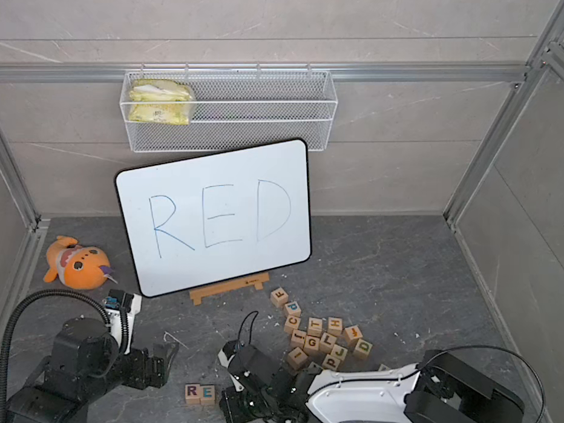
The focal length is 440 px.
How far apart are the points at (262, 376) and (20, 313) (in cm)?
36.9
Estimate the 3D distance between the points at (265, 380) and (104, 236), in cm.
67.8
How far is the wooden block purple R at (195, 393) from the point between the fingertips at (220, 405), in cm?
5.8
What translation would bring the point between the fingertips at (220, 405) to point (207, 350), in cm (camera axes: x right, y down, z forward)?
-2.8, -9.3, 8.5
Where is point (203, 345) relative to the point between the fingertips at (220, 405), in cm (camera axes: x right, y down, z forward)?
-3.9, -10.1, 9.6
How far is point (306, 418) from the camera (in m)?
0.661
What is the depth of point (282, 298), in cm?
103.3
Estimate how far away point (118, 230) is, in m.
0.925
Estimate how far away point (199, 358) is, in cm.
96.1
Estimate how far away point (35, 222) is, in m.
1.256
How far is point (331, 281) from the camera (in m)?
1.100
